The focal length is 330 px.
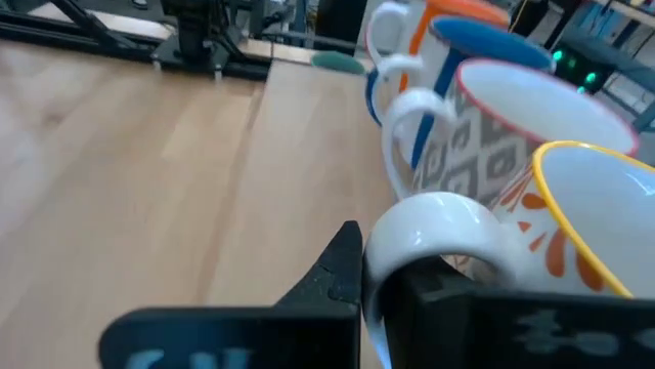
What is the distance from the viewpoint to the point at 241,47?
673 millimetres

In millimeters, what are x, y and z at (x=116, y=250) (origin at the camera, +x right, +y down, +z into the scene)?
(-215, 67, 336)

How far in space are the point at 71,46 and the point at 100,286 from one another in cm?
50.7

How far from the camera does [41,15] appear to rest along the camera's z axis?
0.626 meters

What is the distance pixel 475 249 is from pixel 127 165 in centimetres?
45.4

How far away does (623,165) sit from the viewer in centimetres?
12.4

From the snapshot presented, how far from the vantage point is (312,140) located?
549 mm

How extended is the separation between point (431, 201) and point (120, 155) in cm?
46.2

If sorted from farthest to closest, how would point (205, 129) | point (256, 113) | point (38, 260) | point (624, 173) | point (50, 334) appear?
point (256, 113), point (205, 129), point (38, 260), point (50, 334), point (624, 173)

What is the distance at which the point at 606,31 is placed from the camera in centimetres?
301.3

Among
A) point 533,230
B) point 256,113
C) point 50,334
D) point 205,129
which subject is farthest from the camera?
point 256,113

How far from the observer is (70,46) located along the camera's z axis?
0.590 meters

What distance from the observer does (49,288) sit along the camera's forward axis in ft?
0.971

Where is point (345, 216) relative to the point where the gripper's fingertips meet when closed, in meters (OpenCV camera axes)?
(0.012, 0.023, 0.329)

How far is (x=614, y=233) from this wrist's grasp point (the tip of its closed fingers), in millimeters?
100

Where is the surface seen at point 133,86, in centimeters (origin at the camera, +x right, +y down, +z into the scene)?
(-32.7, -16.5, 55.8)

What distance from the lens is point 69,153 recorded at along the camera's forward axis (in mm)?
420

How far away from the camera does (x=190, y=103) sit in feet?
1.828

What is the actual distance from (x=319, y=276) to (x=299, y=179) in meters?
0.406

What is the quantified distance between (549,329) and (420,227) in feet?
0.148

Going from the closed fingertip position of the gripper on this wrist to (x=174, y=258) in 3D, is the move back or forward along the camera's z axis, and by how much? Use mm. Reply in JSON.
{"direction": "forward", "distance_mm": 234}

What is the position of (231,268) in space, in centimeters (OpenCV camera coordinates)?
(-10.0, 8.7, 34.9)

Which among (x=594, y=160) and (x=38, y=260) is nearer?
(x=594, y=160)

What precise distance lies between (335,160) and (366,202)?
0.312ft

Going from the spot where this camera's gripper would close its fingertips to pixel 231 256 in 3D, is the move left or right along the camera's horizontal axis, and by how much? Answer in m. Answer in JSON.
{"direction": "left", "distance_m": 0.114}

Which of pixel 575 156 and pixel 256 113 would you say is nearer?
pixel 575 156

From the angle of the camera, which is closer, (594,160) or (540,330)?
(540,330)
